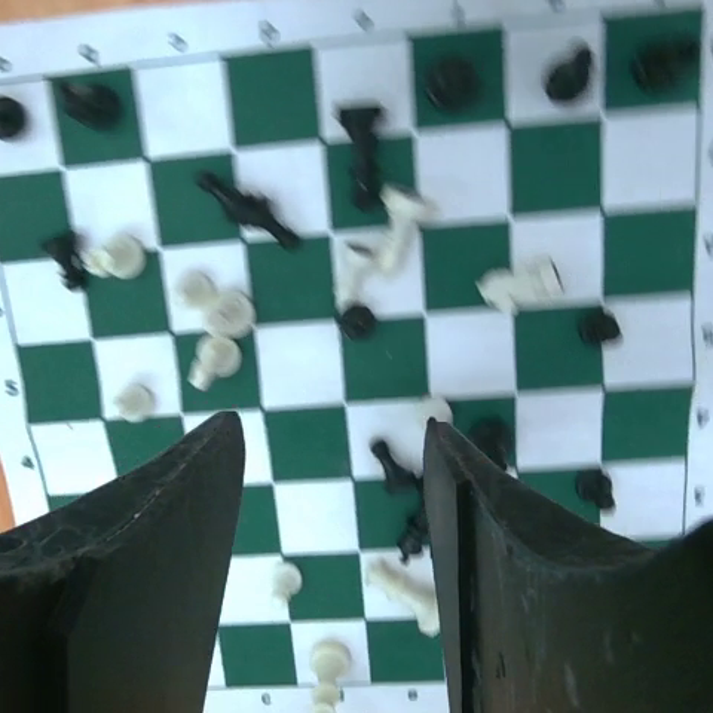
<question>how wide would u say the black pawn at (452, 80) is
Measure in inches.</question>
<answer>For the black pawn at (452, 80), the width is 0.8 in.</answer>
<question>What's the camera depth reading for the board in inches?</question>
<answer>The camera's distance to the board comes out to 10.0 in.</answer>
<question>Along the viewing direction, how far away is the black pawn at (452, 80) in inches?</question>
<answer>The black pawn at (452, 80) is at a depth of 9.5 in.</answer>
